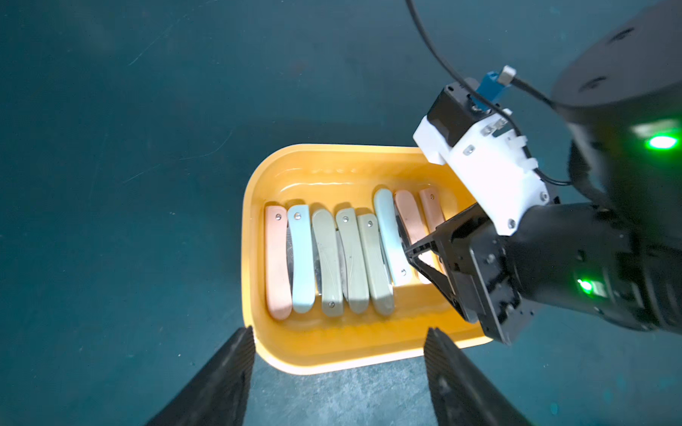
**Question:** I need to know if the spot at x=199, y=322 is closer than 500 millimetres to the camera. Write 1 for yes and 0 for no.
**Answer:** 1

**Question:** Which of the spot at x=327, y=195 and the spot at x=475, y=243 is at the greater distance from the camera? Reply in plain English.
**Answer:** For the spot at x=327, y=195 versus the spot at x=475, y=243, the deeper object is the spot at x=327, y=195.

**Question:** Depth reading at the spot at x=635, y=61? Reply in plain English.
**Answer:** From where the picture was taken, the spot at x=635, y=61 is about 71 millimetres away.

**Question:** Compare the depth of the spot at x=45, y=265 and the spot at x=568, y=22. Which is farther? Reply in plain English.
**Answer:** Looking at the spot at x=45, y=265 and the spot at x=568, y=22, the one further back is the spot at x=568, y=22.

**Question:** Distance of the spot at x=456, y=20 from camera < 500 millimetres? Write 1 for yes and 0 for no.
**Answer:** 1

